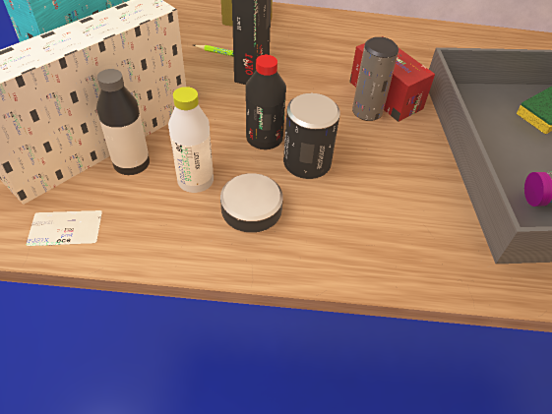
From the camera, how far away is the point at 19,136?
2.121 ft

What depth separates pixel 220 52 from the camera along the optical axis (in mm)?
948

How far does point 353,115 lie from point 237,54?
0.22m

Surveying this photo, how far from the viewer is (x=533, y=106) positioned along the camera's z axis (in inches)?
33.57

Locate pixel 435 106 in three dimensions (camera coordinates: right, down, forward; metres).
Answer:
(0.282, -0.178, 0.881)

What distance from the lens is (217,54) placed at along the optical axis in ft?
3.13

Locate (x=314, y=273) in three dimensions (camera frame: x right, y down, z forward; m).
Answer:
(0.050, 0.086, 0.661)

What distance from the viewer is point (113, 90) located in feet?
2.14

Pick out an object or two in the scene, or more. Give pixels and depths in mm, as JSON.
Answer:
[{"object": "box", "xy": [251, 23], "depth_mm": 802}, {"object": "can", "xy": [374, 78], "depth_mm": 782}, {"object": "bottle", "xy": [191, 142], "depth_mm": 663}]

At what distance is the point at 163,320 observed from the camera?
1564 mm

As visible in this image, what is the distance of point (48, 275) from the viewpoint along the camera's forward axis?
2.137ft

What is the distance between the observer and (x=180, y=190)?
2.434 feet
